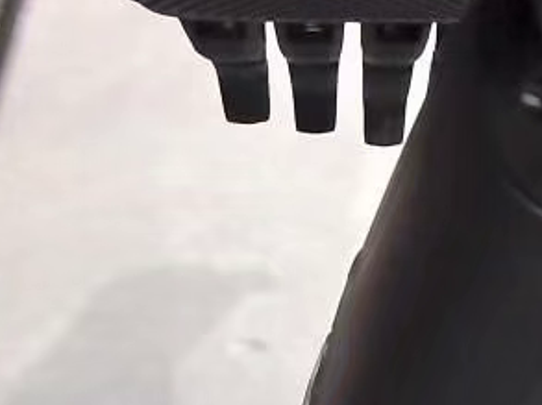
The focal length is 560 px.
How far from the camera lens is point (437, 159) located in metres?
0.062

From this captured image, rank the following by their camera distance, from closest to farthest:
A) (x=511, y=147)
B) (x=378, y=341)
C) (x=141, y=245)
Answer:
(x=511, y=147)
(x=378, y=341)
(x=141, y=245)

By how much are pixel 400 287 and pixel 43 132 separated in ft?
2.205

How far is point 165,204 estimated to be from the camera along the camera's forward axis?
545mm

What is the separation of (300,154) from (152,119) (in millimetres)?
186

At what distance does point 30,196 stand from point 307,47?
59.6 centimetres

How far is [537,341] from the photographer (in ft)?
0.197

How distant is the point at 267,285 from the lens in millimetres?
459

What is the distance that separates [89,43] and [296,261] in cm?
39.0

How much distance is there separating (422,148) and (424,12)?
0.024 metres

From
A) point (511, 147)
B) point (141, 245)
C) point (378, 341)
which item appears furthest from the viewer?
point (141, 245)

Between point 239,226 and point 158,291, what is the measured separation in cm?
9.8

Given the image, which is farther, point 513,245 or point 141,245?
point 141,245

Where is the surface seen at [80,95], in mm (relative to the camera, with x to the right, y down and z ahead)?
(-203, -120, 658)

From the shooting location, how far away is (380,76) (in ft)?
0.467

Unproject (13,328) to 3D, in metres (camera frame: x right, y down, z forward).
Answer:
(-0.246, 0.120, 0.631)

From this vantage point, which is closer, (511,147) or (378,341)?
(511,147)

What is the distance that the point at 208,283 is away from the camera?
19.55 inches

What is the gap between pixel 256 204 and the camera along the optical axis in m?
0.481

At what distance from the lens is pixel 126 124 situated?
601 millimetres

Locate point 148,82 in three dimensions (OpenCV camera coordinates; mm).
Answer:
(-121, -124, 595)

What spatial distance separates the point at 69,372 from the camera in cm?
57.2
